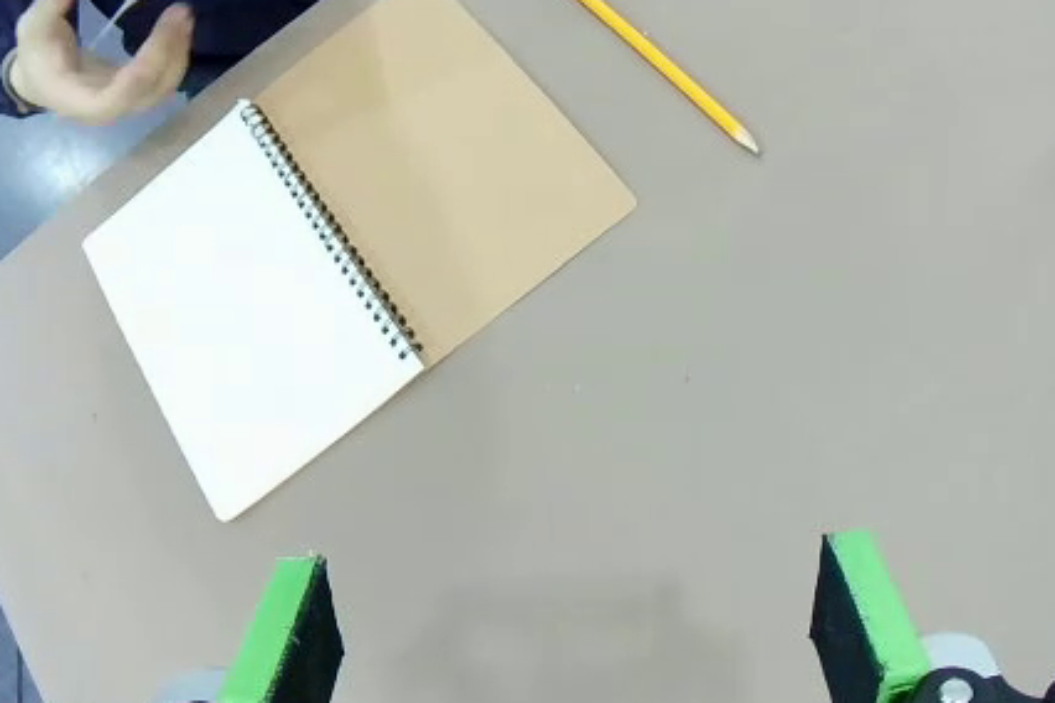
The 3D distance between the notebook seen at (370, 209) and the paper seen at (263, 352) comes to 9.9 cm.
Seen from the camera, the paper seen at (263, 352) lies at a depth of 48.2 cm.
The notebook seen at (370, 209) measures 28.1 cm across.
